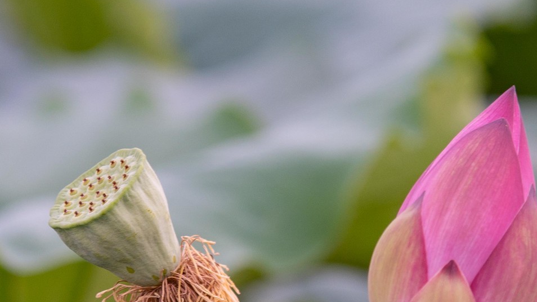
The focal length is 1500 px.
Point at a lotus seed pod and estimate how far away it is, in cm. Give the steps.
Position in the image: (119, 218)
Edge pixels: (84, 173), (162, 277)
Apparent span = √((162 - 84)² + (277 - 173)²) = 130 px
Actual span ≈ 5.0 cm
Depth = focal length · actual span / apparent span = 1500 · 5.0 / 130 = 57.7 cm
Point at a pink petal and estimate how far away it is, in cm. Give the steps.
Position in the image: (471, 198)
Edge pixels: (431, 275), (500, 120)
Apparent span = √((500 - 431)² + (275 - 120)²) = 170 px
Actual span ≈ 6.6 cm
Depth = focal length · actual span / apparent span = 1500 · 6.6 / 170 = 58.2 cm
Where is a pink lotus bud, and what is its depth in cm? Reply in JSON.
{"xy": [464, 251], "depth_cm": 58.4}
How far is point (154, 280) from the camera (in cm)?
59.0
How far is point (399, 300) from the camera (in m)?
0.590
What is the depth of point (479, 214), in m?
0.583
